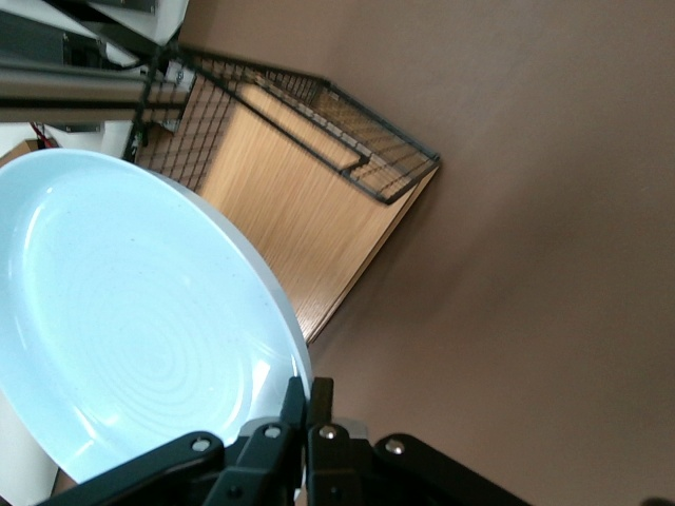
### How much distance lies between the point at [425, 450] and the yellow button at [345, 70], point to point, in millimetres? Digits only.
no yellow button visible

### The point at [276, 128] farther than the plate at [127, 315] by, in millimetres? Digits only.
35

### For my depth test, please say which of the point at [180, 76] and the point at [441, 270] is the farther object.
point at [441, 270]

